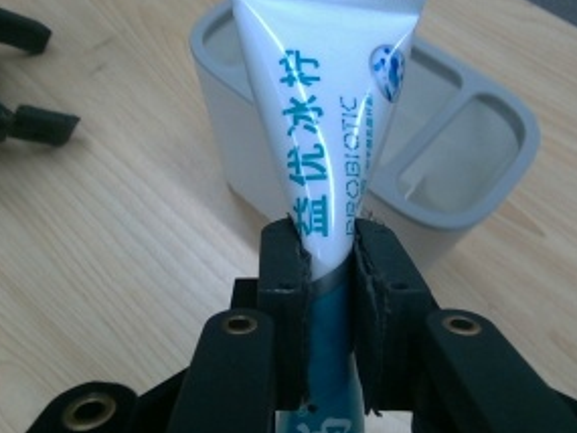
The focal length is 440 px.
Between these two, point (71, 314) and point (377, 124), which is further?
point (71, 314)

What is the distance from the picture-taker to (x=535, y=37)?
35.9 centimetres

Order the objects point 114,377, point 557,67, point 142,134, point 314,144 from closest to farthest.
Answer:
point 314,144 < point 114,377 < point 142,134 < point 557,67

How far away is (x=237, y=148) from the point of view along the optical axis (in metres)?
0.23

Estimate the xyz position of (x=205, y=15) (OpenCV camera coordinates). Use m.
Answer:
(-0.038, -0.093, 0.204)

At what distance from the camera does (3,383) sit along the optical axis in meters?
0.23

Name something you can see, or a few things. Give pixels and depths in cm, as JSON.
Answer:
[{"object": "toothpaste tube", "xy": [322, 114], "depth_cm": 8.8}, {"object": "grey two-compartment holder", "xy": [464, 136], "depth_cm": 20.0}]

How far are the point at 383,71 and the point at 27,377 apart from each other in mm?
248

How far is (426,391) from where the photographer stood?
0.233 feet

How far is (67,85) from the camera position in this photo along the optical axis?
0.33 meters

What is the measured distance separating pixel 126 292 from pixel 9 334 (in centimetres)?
6.8

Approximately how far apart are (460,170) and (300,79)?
15.0cm

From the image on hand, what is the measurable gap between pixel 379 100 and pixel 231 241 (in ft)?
0.65

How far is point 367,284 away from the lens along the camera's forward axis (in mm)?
82

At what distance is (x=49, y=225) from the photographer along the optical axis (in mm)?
277

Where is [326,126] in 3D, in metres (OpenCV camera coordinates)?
(0.008, -0.018, 0.088)

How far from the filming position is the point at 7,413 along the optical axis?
0.746ft

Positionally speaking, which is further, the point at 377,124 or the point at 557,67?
the point at 557,67
